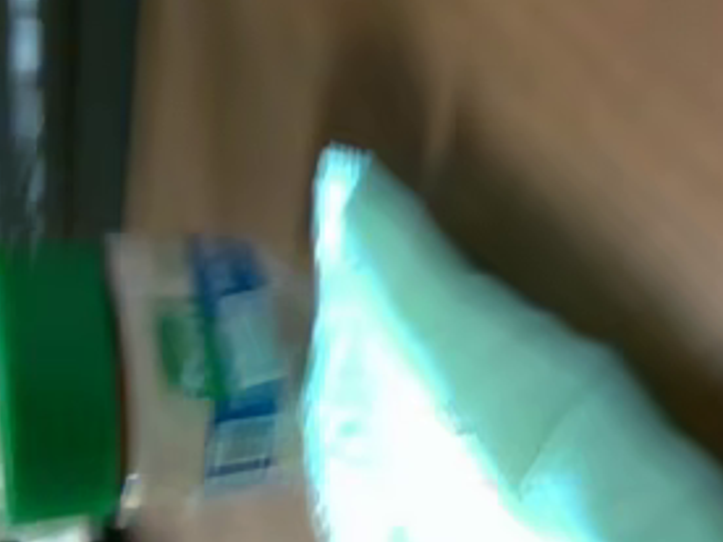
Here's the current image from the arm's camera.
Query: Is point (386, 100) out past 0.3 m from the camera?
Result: no
